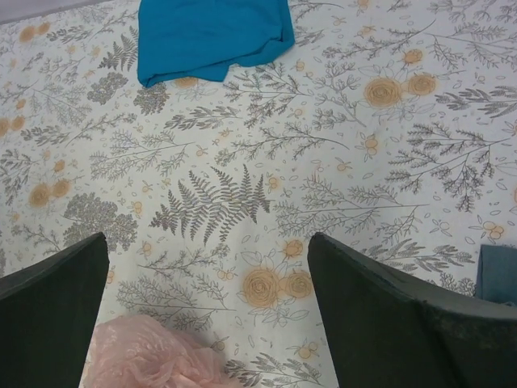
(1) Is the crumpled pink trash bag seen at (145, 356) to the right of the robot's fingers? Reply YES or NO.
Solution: NO
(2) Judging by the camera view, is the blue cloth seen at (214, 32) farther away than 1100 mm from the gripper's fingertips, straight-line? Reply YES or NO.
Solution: NO
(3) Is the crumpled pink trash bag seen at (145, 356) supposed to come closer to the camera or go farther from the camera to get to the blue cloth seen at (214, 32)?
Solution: farther
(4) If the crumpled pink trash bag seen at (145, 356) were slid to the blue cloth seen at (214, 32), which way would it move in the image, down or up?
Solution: up
